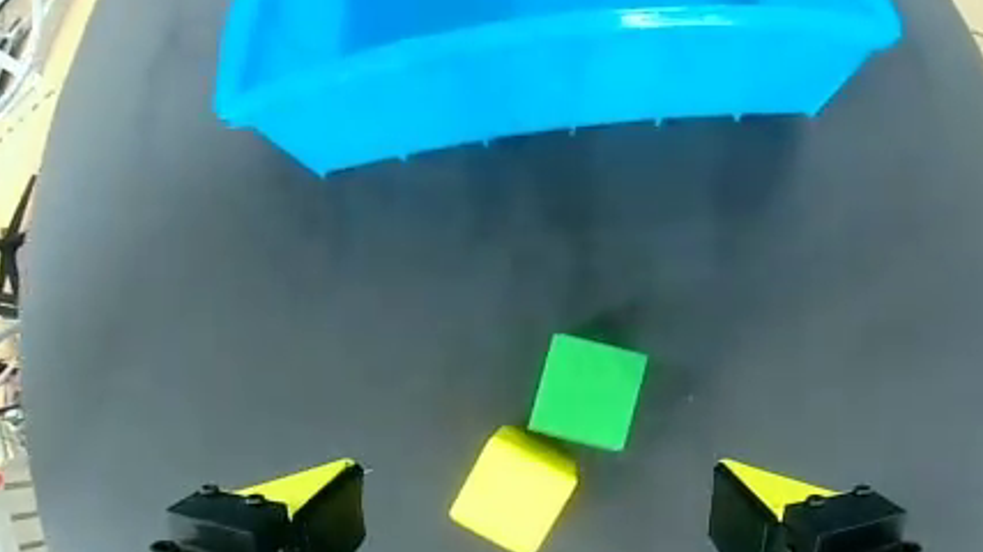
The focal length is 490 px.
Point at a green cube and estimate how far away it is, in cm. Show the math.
Pixel: (588, 396)
Endpoints: (575, 440), (600, 344)
Size in the image = √((600 - 575)² + (440 - 344)²) = 99 px
True size ≈ 2.9 cm
Depth = focal length × true size / size in the image = 490 × 2.9 / 99 = 14.4 cm
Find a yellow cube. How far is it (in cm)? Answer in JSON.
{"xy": [516, 493], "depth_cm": 13.6}
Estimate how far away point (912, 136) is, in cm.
17.1
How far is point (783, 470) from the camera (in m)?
0.157
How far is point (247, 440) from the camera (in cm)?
17.1
